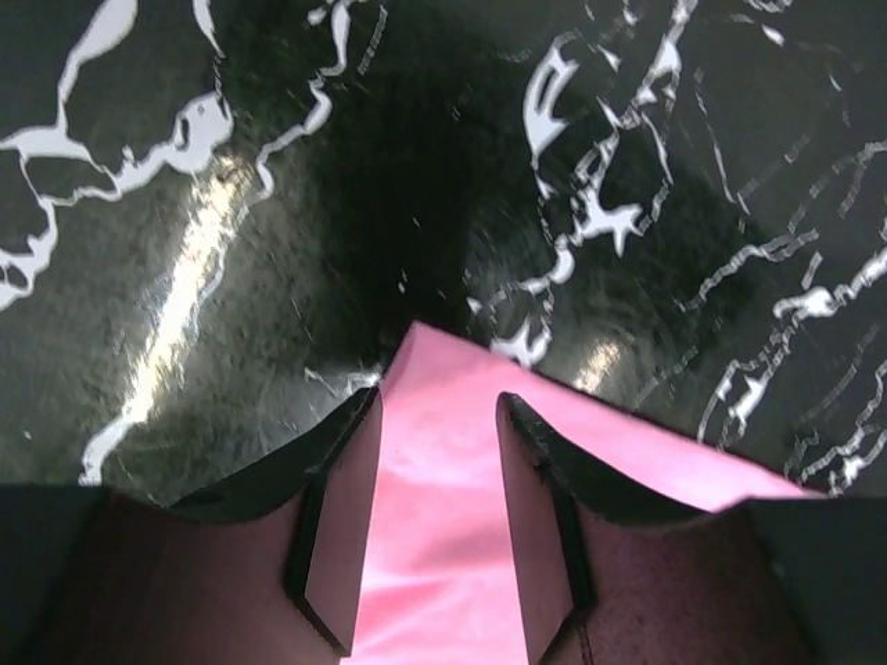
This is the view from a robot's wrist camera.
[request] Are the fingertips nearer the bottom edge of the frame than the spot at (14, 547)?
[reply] No.
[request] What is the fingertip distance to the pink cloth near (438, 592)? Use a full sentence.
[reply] The straight-line distance between the gripper tips and the pink cloth is 9.0 cm.
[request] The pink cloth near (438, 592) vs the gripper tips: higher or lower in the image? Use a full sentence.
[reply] In the image, the pink cloth near (438, 592) appears lower than the gripper tips.
